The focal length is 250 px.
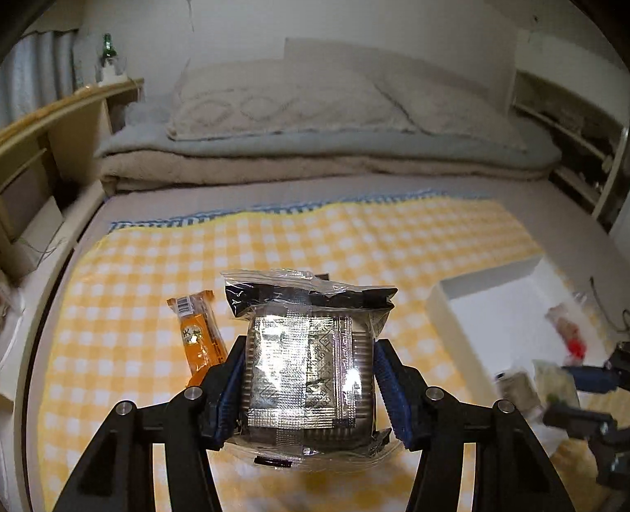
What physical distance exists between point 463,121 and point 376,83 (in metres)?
0.331

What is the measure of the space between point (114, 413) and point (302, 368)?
7.0 centimetres

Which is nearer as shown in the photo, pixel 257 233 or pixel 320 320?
pixel 320 320

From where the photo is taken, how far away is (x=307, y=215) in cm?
49.0

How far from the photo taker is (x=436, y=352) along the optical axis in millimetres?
295

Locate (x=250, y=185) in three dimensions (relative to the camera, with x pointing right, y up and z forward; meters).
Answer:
(-0.154, 0.169, 0.608)

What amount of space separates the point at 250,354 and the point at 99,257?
411 millimetres

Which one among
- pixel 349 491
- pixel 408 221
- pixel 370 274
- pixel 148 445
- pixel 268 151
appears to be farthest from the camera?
pixel 268 151

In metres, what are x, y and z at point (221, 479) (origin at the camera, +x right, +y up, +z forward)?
(-0.087, -0.209, 0.170)

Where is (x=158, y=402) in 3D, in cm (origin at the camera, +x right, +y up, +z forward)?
(-16.8, -15.3, 21.5)

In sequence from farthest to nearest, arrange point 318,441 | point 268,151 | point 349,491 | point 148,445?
point 268,151 → point 349,491 → point 318,441 → point 148,445

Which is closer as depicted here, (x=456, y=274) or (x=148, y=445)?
(x=148, y=445)

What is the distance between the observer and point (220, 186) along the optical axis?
597 mm

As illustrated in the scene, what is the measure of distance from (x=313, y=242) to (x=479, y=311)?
0.287m

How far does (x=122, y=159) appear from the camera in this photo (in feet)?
1.622

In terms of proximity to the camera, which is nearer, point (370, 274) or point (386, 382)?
point (386, 382)

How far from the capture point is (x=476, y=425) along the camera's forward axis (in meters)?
0.057

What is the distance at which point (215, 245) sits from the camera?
0.408m

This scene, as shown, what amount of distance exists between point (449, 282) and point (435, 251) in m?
0.112

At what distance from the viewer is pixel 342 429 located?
0.264 feet

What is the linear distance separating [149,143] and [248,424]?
659 mm

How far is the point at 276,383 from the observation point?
0.089 metres

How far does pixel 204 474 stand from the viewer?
0.041m
